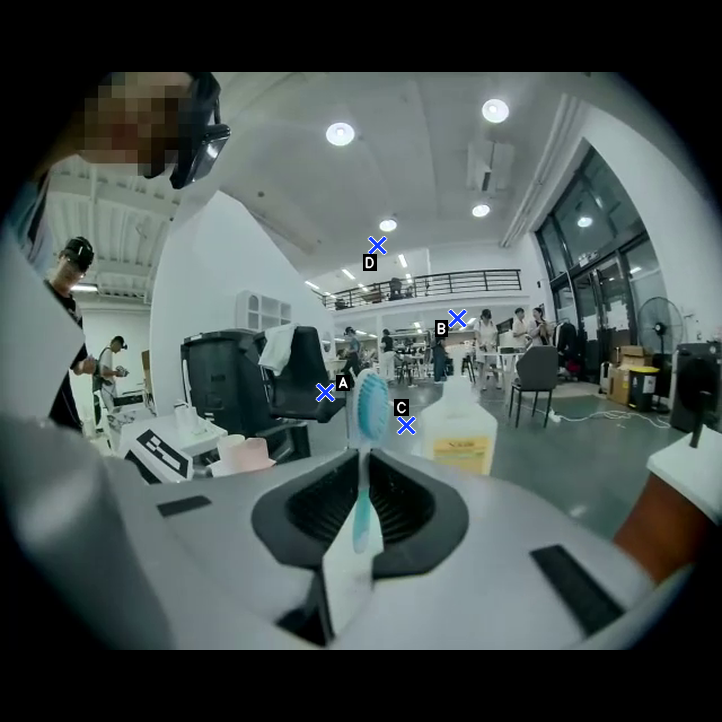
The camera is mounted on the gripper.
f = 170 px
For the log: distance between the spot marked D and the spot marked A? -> Somewhere around 6.16 m.
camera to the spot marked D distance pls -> About 5.27 m from the camera.
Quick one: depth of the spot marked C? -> The camera is 1.92 m from the spot marked C.
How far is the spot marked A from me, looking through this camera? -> About 1.05 m from the camera.
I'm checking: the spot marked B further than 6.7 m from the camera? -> No
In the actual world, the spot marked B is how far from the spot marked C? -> Looks like 4.85 m.
